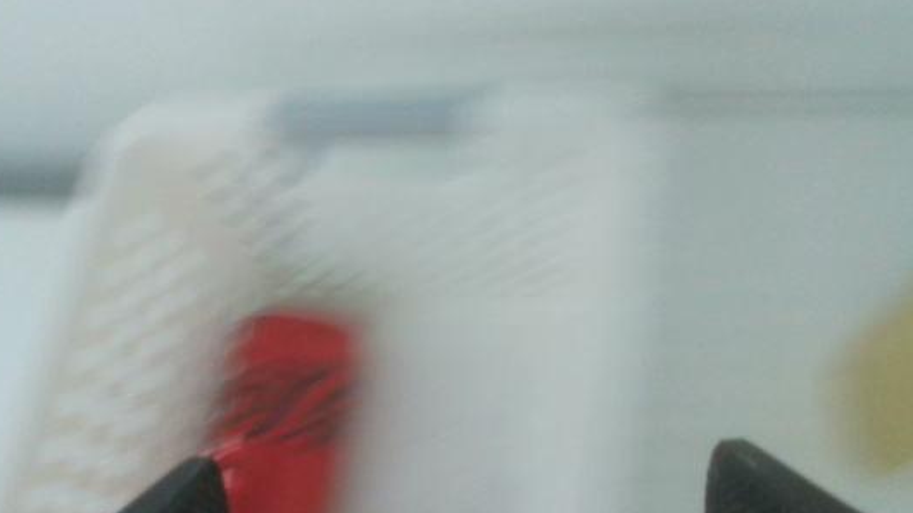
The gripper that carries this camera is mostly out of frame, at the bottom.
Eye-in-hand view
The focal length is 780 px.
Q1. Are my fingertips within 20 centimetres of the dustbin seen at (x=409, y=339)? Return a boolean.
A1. False

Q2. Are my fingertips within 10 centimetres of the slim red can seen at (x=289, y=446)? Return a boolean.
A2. False

